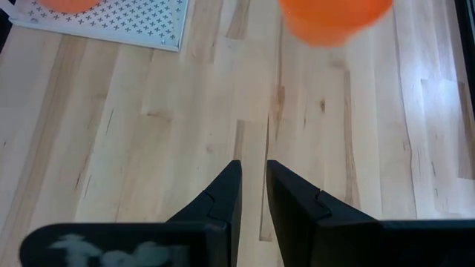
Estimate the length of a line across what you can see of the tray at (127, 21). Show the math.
True size ≈ 21.8 cm
Edges: (18, 25), (183, 25)
Size in the image = 183 - 18 = 165 px
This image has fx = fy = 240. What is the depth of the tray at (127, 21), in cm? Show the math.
Distance = focal length · true size / size in the image = 240 · 21.8 / 165 = 31.7 cm
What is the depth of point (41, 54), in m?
0.32
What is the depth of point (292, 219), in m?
0.08
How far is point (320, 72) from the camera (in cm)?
38.2
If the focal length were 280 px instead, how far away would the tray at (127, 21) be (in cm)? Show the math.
Distance = focal length · true size / size in the image = 280 · 21.8 / 165 = 37.0 cm
